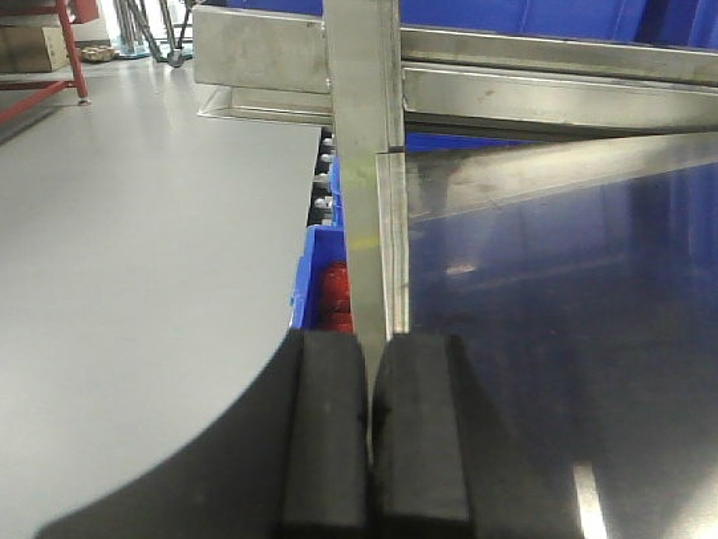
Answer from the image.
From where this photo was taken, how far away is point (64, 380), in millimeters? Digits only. 1635
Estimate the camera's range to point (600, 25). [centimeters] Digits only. 66.8
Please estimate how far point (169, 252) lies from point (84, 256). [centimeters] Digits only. 28.2
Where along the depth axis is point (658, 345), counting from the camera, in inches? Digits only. 13.0
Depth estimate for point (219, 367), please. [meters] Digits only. 1.662
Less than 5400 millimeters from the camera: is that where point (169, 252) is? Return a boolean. True
